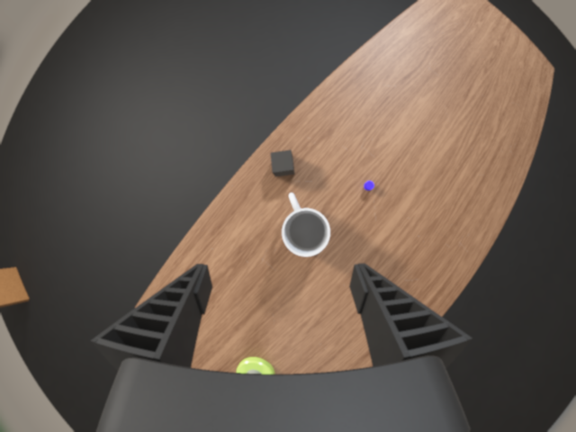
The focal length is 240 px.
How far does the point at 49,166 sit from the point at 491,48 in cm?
320.9

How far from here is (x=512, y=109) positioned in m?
0.447

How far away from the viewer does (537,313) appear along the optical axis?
105.2 centimetres

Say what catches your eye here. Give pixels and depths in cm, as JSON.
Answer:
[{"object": "cube", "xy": [282, 163], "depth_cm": 46.3}, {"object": "mug", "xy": [305, 230], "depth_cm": 49.1}, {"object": "cap", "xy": [368, 185], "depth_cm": 46.8}]

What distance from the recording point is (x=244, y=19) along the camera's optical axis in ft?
4.439

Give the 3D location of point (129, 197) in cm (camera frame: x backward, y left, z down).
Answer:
(-137.7, 106.3, -12.3)

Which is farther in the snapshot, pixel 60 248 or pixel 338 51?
pixel 60 248

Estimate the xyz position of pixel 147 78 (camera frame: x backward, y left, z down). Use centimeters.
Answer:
(-141.0, 106.6, -103.9)

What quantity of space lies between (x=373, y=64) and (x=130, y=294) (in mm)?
1807

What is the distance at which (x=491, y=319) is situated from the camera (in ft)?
3.647

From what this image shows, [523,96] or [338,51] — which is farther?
[338,51]

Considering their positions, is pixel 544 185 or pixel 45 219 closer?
pixel 544 185

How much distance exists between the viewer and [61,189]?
57.98 inches

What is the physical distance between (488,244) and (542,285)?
1.655m

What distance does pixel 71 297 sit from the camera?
1.427 m

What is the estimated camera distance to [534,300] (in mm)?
1066

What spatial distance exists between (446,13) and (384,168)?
0.654 m

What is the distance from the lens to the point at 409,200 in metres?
0.476
